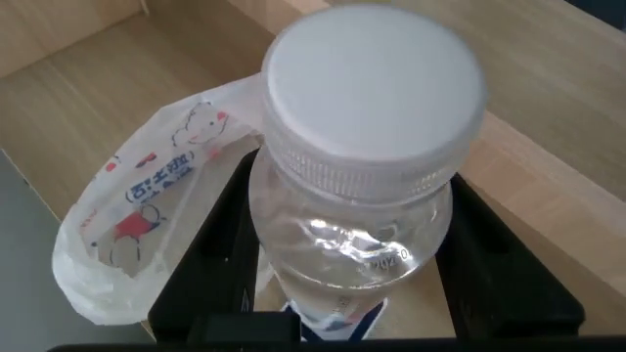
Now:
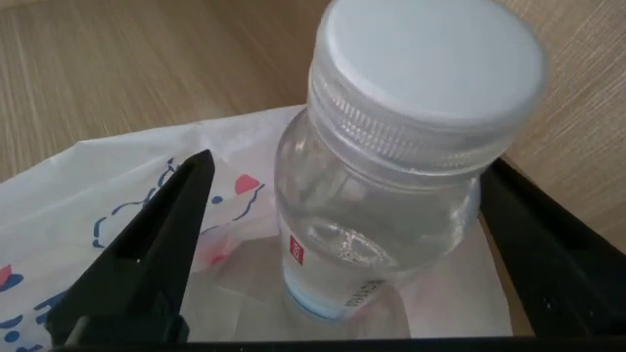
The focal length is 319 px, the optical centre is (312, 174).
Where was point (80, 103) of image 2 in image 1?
[120, 101]
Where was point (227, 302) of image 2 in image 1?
[224, 166]
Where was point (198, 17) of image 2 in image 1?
[163, 41]
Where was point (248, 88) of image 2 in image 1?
[205, 76]
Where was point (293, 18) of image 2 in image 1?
[218, 31]
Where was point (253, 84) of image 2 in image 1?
[207, 73]
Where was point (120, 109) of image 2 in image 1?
[143, 99]
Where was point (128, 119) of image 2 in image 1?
[149, 104]
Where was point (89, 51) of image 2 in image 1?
[110, 73]
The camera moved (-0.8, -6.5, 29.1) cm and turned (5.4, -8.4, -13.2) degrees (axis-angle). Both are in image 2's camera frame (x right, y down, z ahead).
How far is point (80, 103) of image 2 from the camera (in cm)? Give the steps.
Match in image 1: (120, 101)
Lens distortion: small
Without the rotation = (120, 101) rotated by (-5.4, 8.4, 13.2) degrees = (198, 103)
Disparity in x = 198 − 80 = 118 px
Pixels from centre = 198 − 312 = -114 px
Depth = (focal length × move right − pixels from centre × move ahead) ÷ disparity = (319 × (-0.8) − (-114) × 29.1) ÷ 118 = (-255.2 − (-3317.4)) ÷ 118 = 3062.2 ÷ 118 = 26.0 cm
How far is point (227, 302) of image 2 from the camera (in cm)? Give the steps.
Match in image 1: (224, 166)
Lens distortion: small
Without the rotation = (224, 166) rotated by (-5.4, 8.4, 13.2) degrees = (273, 182)
Disparity in y = 182 − 302 = -120 px
Pixels from centre = 182 − 174 = 8 px
Depth = (focal length × move down − pixels from centre × move ahead) ÷ disparity = (319 × (-6.5) − 8 × 29.1) ÷ (-120) = (-2073.5 − 232.8) ÷ (-120) = -2306.3 ÷ (-120) = 19.2 cm
